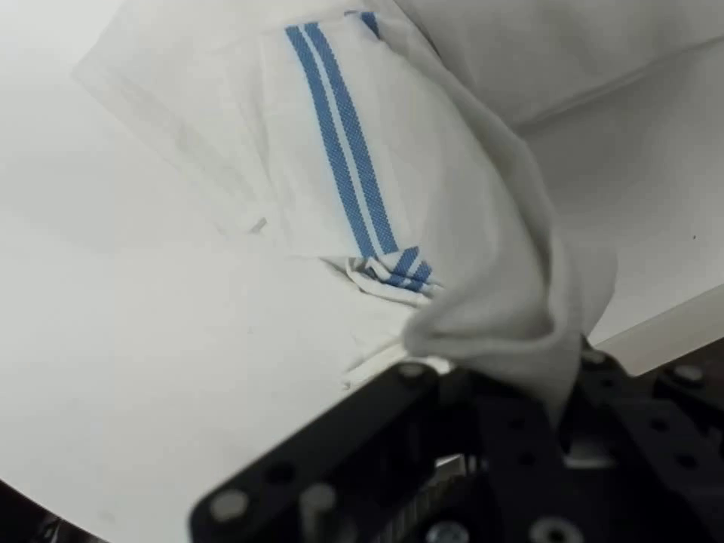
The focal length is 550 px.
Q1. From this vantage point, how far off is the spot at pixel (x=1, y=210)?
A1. 42.4 centimetres

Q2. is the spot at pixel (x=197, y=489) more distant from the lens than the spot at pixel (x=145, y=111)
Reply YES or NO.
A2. YES

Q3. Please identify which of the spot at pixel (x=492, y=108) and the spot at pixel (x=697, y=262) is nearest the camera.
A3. The spot at pixel (x=492, y=108)

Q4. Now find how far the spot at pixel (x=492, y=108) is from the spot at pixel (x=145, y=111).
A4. 22.5 centimetres

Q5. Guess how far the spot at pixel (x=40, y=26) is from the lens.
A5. 35.5 centimetres

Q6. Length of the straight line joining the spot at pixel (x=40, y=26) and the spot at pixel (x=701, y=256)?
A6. 46.4 centimetres

